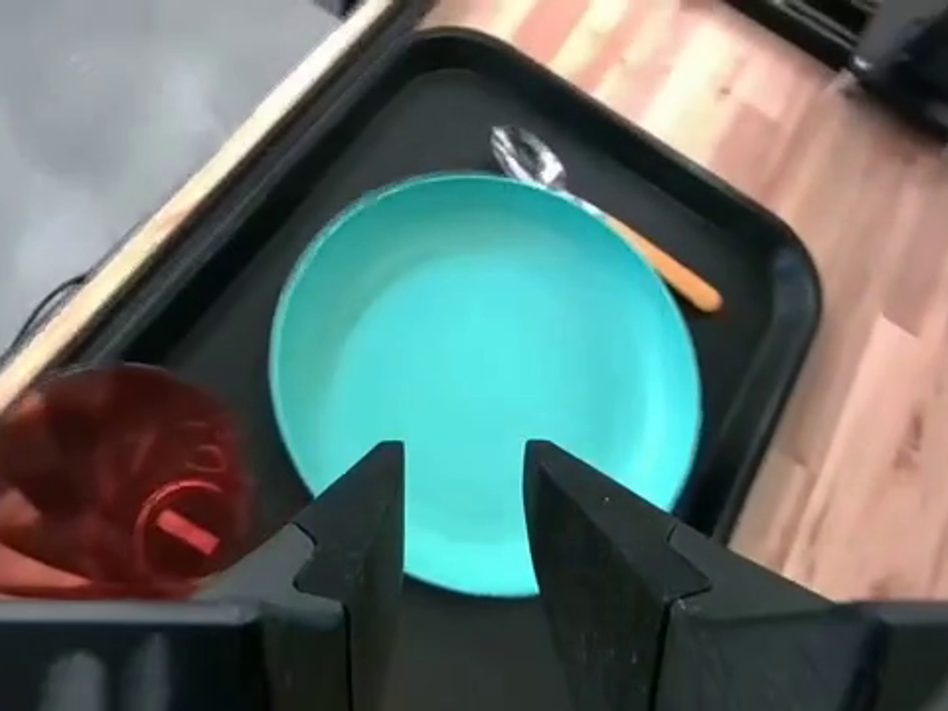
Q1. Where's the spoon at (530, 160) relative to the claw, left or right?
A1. right

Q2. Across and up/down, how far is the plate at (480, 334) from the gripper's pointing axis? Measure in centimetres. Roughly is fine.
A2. right: 3 cm, down: 7 cm

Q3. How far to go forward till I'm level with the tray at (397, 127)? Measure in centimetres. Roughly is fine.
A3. 39 cm

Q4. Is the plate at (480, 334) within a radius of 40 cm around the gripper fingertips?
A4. yes

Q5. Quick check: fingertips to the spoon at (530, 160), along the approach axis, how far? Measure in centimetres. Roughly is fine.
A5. 37 cm

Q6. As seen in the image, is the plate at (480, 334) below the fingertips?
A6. no

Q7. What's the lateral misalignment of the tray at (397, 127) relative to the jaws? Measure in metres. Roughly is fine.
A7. left: 0.02 m

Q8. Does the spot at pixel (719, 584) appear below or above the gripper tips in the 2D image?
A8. below

